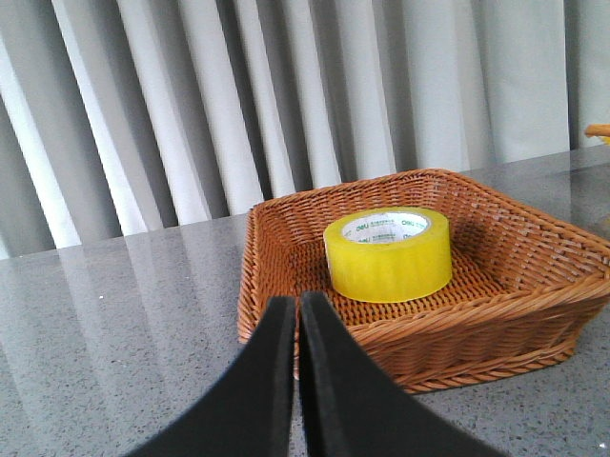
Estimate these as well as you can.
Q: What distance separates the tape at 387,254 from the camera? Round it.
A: Estimated at 15 inches.
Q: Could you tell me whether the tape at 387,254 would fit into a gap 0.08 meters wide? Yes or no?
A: no
